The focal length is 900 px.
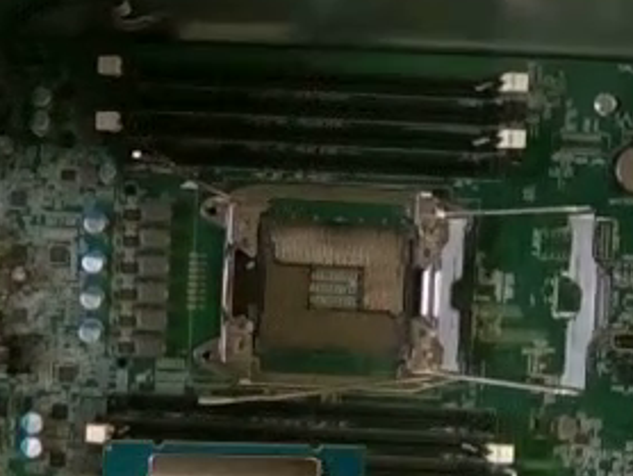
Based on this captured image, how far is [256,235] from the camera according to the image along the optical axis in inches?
13.66

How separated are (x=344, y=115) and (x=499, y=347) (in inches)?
4.24

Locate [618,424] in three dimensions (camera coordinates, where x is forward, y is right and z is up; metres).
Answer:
(0.367, 0.115, -0.073)

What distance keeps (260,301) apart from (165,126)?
7.7cm

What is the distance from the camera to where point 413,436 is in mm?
352

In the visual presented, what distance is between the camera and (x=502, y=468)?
1.168 ft

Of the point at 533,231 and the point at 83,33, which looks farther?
the point at 533,231

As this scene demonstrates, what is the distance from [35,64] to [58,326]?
10.2 cm

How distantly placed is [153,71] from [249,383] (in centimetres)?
12.5

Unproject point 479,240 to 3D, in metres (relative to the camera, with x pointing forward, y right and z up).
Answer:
(0.363, 0.061, -0.002)

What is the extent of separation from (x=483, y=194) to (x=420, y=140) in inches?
1.29

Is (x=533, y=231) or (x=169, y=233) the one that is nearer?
(x=169, y=233)

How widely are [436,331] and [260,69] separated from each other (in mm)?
120

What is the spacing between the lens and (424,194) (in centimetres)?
35.6

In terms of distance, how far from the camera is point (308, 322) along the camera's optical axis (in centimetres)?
35.0

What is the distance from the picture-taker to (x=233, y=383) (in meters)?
0.344

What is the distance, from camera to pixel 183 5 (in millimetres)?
309

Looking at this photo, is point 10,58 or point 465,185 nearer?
point 10,58

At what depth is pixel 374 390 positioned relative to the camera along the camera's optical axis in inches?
13.87

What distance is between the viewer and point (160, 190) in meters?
0.345

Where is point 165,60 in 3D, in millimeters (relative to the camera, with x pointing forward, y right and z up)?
(346, -59, 68)
